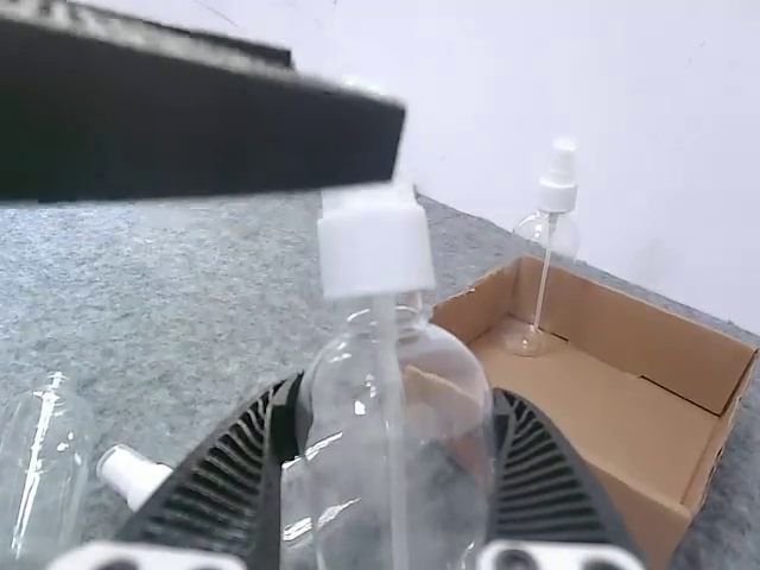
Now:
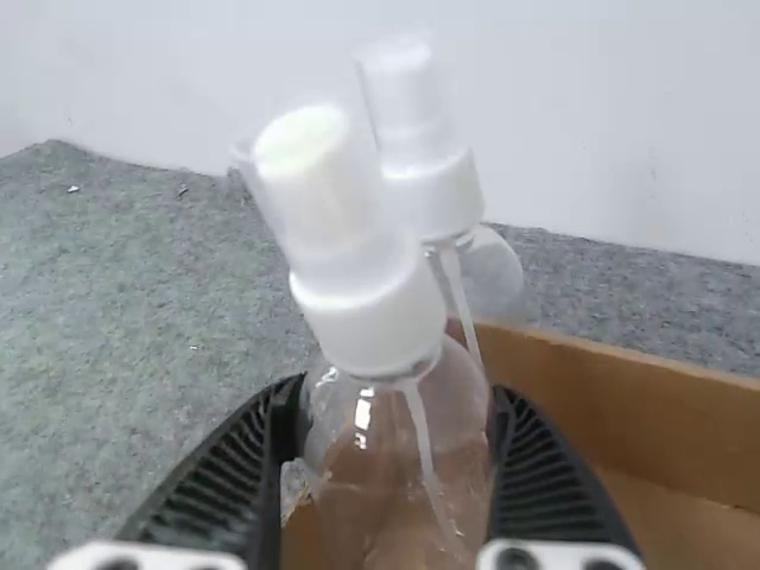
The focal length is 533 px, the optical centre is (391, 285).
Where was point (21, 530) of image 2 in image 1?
[296, 297]
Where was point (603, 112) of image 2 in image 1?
[637, 202]
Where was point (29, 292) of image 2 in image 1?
[279, 206]
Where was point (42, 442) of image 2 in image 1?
[300, 270]
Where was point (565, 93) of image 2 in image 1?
[619, 187]
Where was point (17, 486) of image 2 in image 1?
[290, 282]
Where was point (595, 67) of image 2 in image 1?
[638, 178]
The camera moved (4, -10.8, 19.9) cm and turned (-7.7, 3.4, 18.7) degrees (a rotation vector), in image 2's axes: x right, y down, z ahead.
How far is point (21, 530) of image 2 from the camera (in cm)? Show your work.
In image 1: (296, 297)
Lens distortion: small
Corrected for the turn = (296, 297) rotated by (7.7, -3.4, -18.7) degrees = (261, 262)
Shift in y = 262 - 530 = -268 px
Pixels from centre = 262 - 285 = -23 px
Depth = (focal length × move down - pixels from centre × move ahead) / shift = (533 × (-10.8) - (-23) × 19.9) / (-268) = (-5756.4 - (-457.7)) / (-268) = -5298.7 / (-268) = 19.8 cm
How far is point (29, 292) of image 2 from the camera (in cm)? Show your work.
In image 1: (279, 206)
Lens distortion: small
Corrected for the turn = (279, 206) rotated by (7.7, -3.4, -18.7) degrees = (211, 178)
Shift in x = 211 - 29 = 182 px
Pixels from centre = 211 - 391 = -180 px
Depth = (focal length × move right - pixels from centre × move ahead) / shift = (533 × 4 - (-180) × 19.9) / 182 = (2132 - (-3582)) / 182 = 5714 / 182 = 31.4 cm
